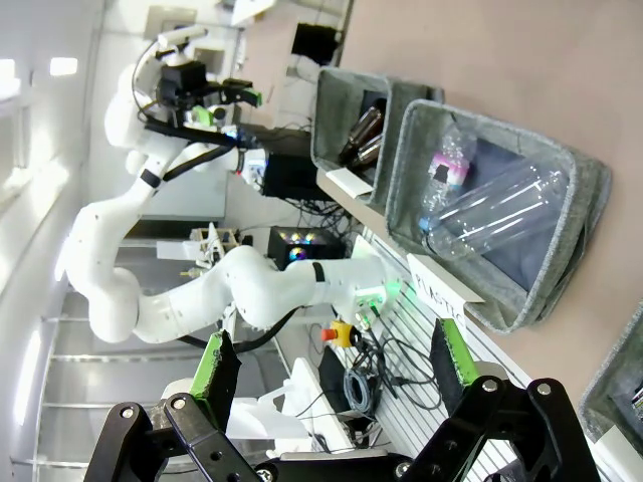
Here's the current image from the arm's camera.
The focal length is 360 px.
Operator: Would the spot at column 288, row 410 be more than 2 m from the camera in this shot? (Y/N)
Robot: N
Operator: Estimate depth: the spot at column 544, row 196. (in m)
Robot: around 0.399 m
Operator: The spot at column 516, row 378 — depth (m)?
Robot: around 0.574 m
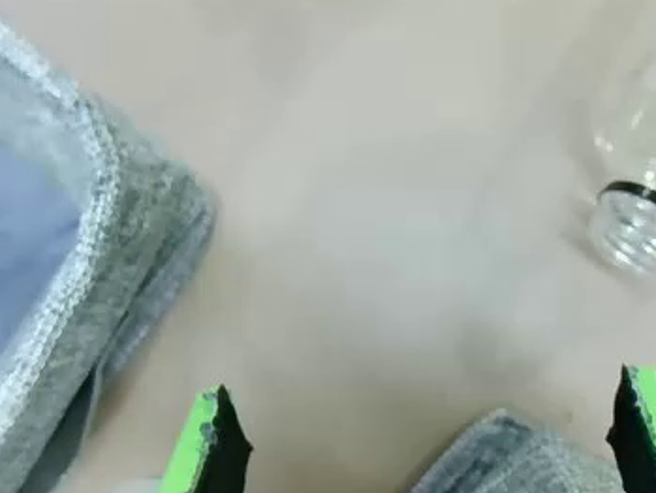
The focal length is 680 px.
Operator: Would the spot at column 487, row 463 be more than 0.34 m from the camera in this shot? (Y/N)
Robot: N
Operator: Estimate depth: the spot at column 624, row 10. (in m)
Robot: around 0.258 m
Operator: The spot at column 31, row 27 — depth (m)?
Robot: around 0.255 m
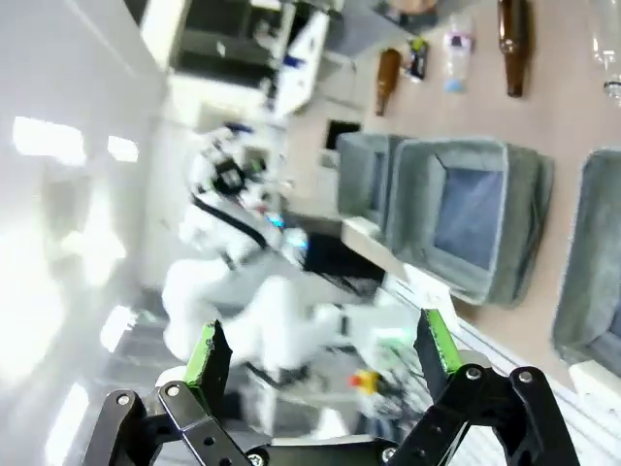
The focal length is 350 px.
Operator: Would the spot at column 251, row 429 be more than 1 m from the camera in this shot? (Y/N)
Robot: Y
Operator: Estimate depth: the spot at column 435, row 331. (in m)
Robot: around 0.120 m
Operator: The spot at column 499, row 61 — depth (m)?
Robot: around 0.504 m
